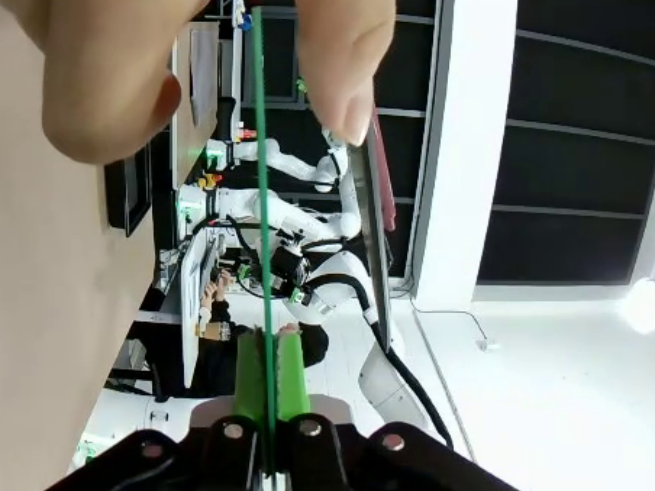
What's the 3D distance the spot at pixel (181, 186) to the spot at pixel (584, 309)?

486.6 cm.

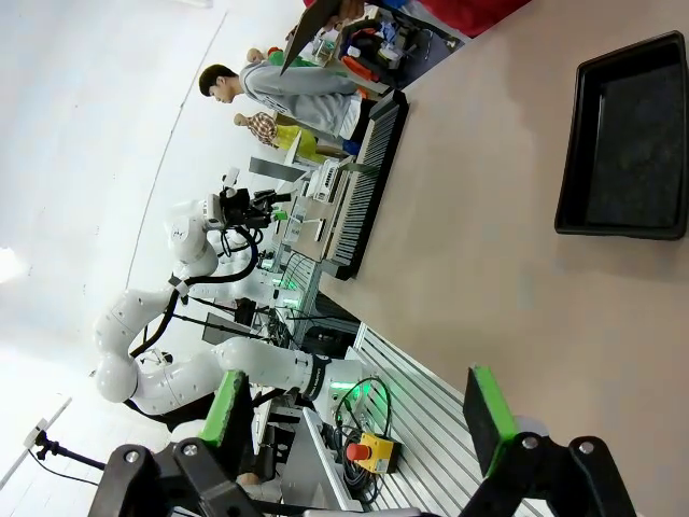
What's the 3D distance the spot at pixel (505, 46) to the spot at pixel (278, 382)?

91.6 cm.

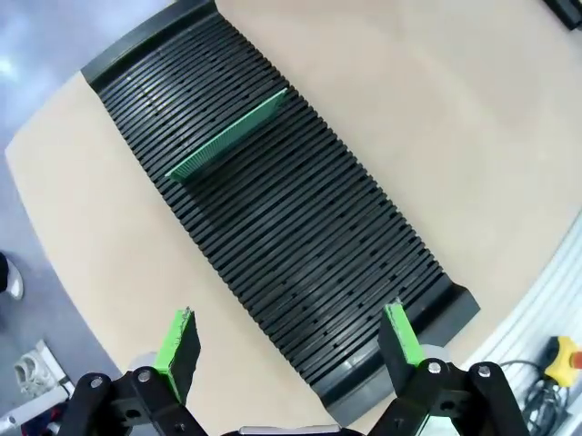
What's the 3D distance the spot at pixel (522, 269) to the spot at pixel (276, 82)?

37.0 cm.

